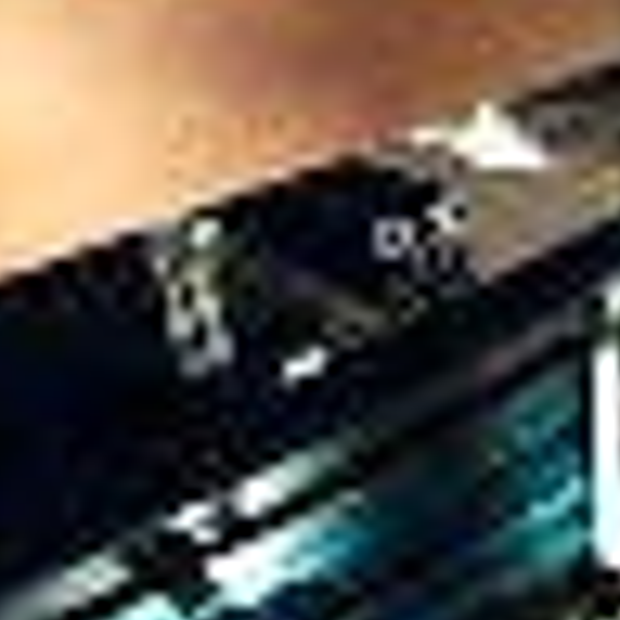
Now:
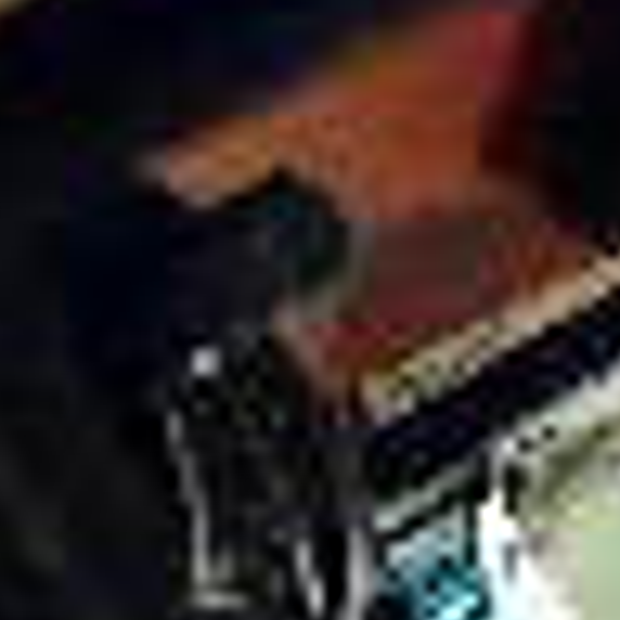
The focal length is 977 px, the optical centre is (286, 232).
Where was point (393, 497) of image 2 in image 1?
[516, 339]
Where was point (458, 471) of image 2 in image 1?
[567, 318]
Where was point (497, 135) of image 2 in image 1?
out of view
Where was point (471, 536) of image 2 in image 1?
[583, 403]
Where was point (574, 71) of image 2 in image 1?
out of view
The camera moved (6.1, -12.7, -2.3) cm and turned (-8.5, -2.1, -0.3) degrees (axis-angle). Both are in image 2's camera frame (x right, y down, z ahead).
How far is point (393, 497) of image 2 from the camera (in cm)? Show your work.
Same point in image 1: (516, 339)
Lens distortion: small
Corrected for the turn = (516, 339) rotated by (8.5, 2.1, 0.3) degrees = (553, 195)
Disparity in y = 195 - 497 = -302 px
Pixels from centre = 195 - 232 = -37 px
Depth = (focal length · move down - pixels from centre · move ahead) / disparity = (977 · (-12.7) - (-37) · (-2.3)) / (-302) = (-12407.9 - 85.1) / (-302) = -12493 / (-302) = 41.4 cm
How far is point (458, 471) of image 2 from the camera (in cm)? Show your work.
Same point in image 1: (567, 318)
Lens distortion: too large to triangulate
Depth by eye ≈ 42.2 cm
